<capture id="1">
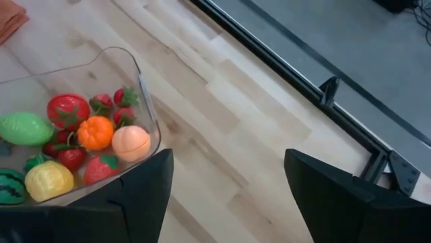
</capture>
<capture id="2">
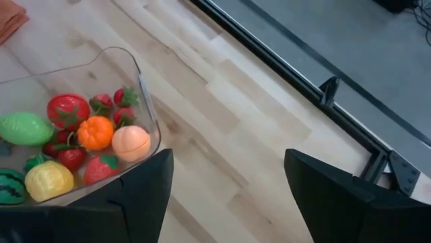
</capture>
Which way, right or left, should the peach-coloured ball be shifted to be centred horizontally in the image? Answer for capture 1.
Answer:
right
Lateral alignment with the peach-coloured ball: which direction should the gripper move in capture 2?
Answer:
left
